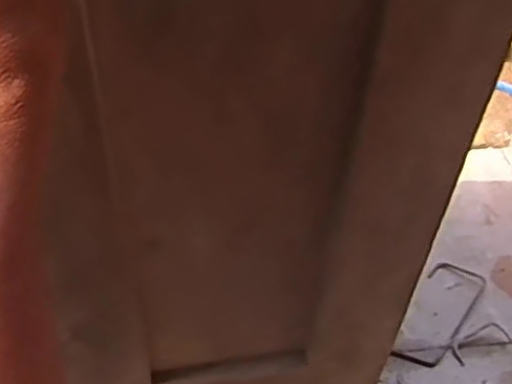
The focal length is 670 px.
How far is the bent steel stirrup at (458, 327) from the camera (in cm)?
94.5
